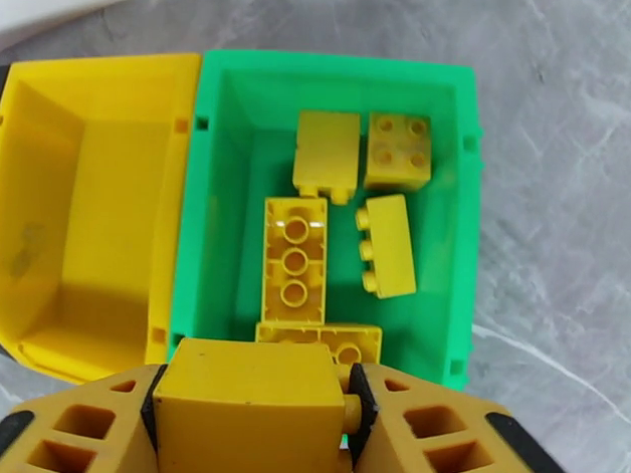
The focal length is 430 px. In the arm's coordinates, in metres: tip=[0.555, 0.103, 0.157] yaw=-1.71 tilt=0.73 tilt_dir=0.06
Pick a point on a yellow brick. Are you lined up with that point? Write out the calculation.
Yellow brick: at (246, 385)
Where the gripper would land if lowered vertically: (266, 384)
Error right in the picture ≈ -0.001 m
Error up in the picture ≈ 0.005 m
Picture right, in the arm's axes = (cos(yaw), sin(yaw)) = (cos(-1.71), sin(-1.71)) = (-0.139, -0.990)
Picture up, in the arm's axes = (-sin(yaw), cos(yaw)) = (0.990, -0.139)
Move = error right * picture right + error up * picture up = -0.001 * (-0.139, -0.990) + 0.005 * (0.990, -0.139) = (0.005, 0.000) m
Goal = tip + move = (0.555, 0.103) + (0.005, 0.000) = (0.560, 0.103) m
Length of the move = sqrt(0.005^2 + 0.000^2) = 0.005 m
Lined up (within 0.02 m)? 0.005 < 0.02, so yes
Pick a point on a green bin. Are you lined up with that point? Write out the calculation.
Green bin: at (229, 158)
Where the gripper would land if lowered vertically: (266, 384)
Error right in the picture ≈ -0.030 m
Error up in the picture ≈ 0.080 m
Picture right, in the arm's axes = (cos(yaw), sin(yaw)) = (cos(-1.71), sin(-1.71)) = (-0.139, -0.990)
Picture up, in the arm's axes = (-sin(yaw), cos(yaw)) = (0.990, -0.139)
Move = error right * picture right + error up * picture up = -0.030 * (-0.139, -0.990) + 0.080 * (0.990, -0.139) = (0.083, 0.019) m
Goal = tip + move = (0.555, 0.103) + (0.083, 0.019) = (0.638, 0.122) m
Length of the move = sqrt(0.083^2 + 0.019^2) = 0.085 m
Lined up (within 0.02 m)? 0.085 >= 0.02, so no
